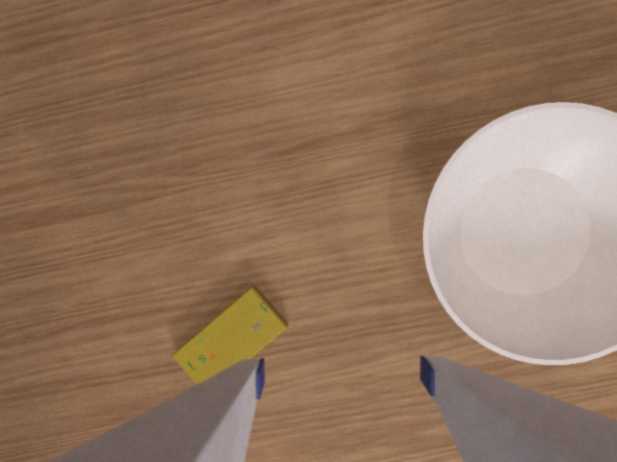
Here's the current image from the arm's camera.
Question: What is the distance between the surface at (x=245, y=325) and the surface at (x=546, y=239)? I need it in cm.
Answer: 17.1 cm.

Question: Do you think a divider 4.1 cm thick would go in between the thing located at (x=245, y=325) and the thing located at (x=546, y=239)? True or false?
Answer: True.

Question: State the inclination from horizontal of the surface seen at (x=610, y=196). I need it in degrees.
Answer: 42 degrees.

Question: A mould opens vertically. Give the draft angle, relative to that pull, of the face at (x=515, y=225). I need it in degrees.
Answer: 90 degrees.

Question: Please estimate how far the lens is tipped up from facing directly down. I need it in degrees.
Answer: 4 degrees.

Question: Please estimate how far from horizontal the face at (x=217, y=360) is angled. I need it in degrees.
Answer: 0 degrees.

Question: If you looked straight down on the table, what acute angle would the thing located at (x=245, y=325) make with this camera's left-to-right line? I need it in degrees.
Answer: 41 degrees.

